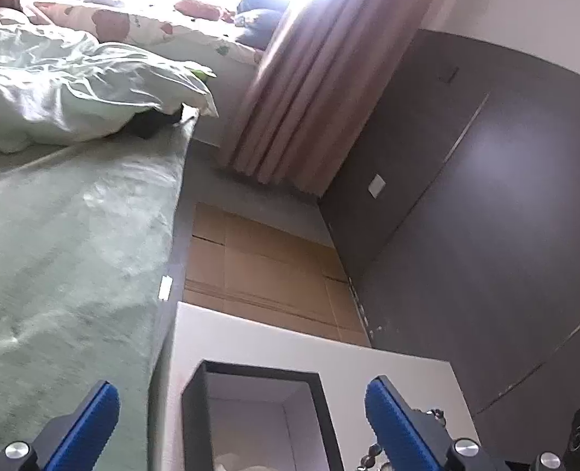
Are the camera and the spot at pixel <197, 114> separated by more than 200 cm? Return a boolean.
False
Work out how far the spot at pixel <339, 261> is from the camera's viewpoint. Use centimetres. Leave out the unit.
157.7
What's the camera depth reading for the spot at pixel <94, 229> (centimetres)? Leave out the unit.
36.0
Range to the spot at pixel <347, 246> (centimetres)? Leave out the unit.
157.2
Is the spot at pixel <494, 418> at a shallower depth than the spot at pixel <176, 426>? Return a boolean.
False
